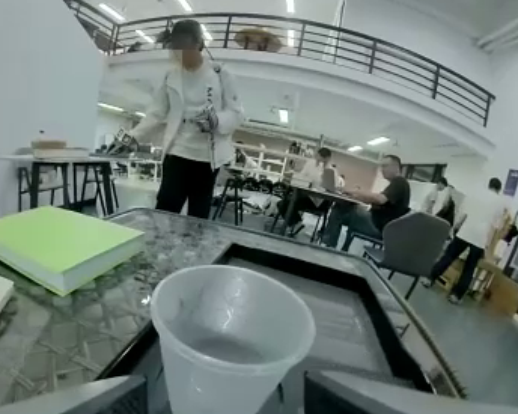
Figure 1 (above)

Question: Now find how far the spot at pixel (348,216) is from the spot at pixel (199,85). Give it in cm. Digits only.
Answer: 183

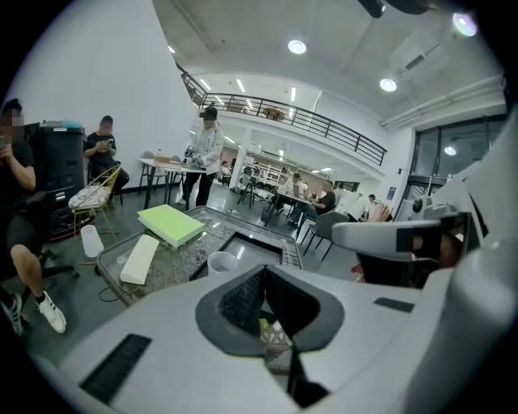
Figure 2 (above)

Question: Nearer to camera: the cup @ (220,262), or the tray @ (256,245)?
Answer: cup

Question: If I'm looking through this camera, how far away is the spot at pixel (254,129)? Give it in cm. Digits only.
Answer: 396

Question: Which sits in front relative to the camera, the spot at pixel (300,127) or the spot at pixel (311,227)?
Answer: spot at pixel (311,227)

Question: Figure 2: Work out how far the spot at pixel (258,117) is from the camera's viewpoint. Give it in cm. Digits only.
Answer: 371

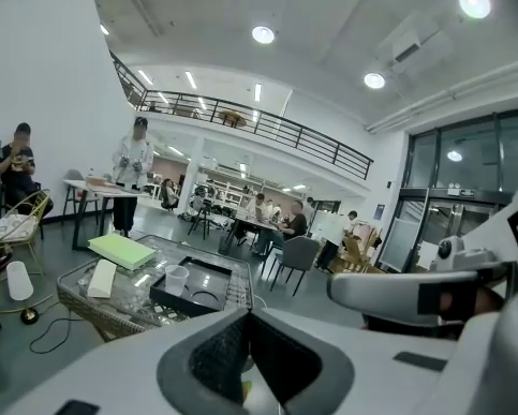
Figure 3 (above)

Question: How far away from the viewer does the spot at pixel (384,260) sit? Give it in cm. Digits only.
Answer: 387

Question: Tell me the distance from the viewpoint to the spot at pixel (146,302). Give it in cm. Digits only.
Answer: 34

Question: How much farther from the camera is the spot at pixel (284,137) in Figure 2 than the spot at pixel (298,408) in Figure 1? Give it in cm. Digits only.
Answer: 369

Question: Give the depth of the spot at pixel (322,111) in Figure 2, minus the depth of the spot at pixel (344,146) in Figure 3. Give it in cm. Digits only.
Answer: -126

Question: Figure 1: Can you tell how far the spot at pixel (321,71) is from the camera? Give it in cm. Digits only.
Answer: 375

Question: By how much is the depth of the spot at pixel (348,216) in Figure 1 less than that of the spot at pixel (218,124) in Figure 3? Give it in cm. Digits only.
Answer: 191

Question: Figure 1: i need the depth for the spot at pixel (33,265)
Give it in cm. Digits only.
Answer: 17

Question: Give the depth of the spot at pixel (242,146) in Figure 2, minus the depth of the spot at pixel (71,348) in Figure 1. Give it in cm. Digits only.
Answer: 394

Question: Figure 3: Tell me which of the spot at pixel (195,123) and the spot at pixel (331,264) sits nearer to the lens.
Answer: spot at pixel (331,264)

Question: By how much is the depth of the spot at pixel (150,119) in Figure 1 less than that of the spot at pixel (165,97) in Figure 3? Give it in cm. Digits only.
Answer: 315

